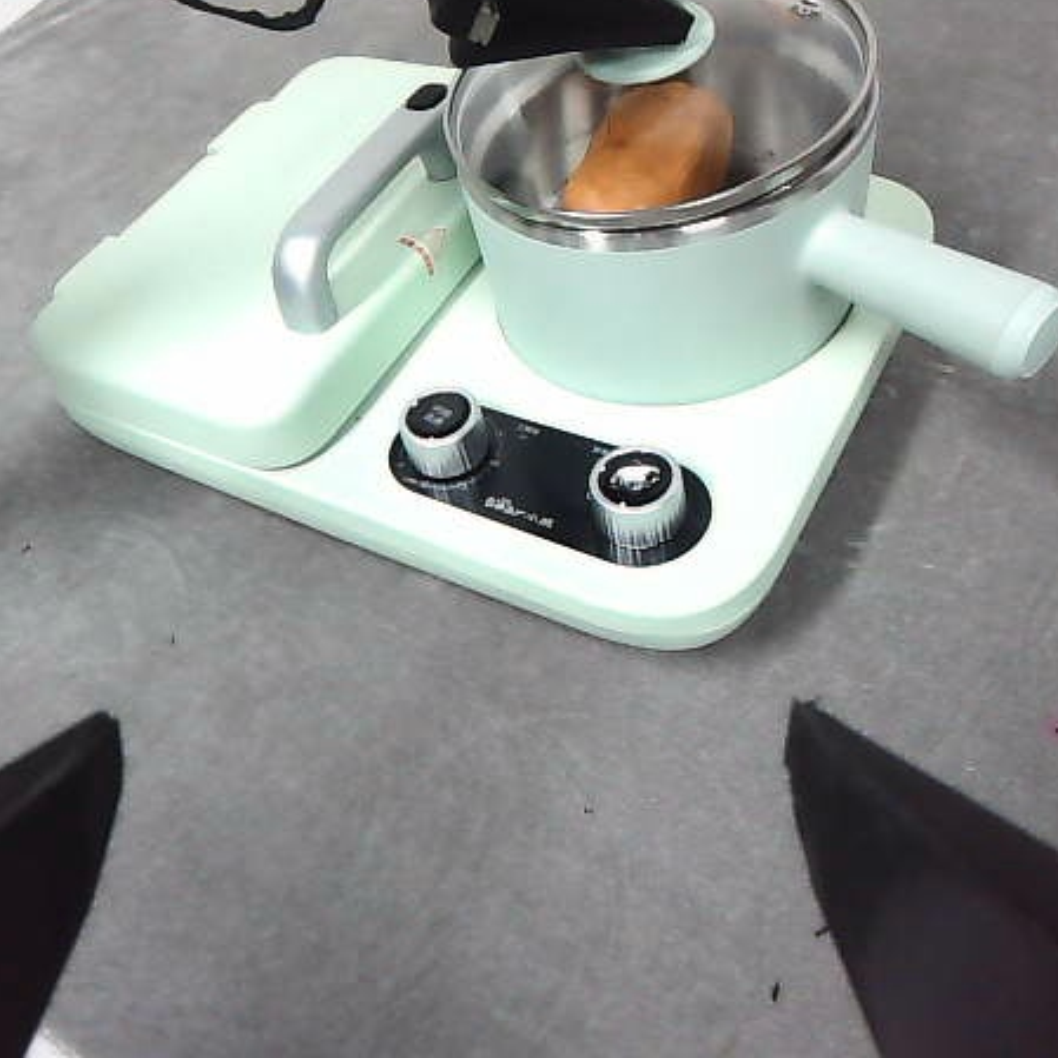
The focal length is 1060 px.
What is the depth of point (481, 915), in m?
0.364
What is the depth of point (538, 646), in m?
0.427
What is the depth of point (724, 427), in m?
0.409
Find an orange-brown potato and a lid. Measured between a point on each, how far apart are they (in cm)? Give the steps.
Orange-brown potato: at (660, 144), depth ~ 39.8 cm
Lid: at (792, 55), depth ~ 41.2 cm
Offset in the image plane ~ 6.6 cm
Depth offset = 41.2 - 39.8 = 1.4 cm
Straight-line distance = sqrt(offset in the image plane**2 + depth offset**2) = sqrt(6.6**2 + 1.4**2) = 6.7 cm
